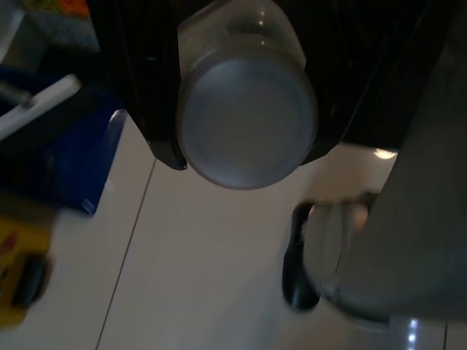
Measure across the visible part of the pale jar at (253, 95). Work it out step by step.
True span ≈ 3.1 cm
Edge pixels: (179, 95), (314, 95)
Apparent span = 314 - 179 = 135 px
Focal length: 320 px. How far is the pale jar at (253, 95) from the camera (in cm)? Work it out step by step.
Distance from the camera = focal length * true span / apparent span = 320 * 3.1 / 135 = 7.3 cm
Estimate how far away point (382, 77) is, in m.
0.07
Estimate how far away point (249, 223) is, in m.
0.59
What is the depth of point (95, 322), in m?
0.58
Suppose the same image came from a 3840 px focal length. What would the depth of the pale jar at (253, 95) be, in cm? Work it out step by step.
Distance from the camera = focal length * true span / apparent span = 3840 * 3.1 / 135 = 88.2 cm
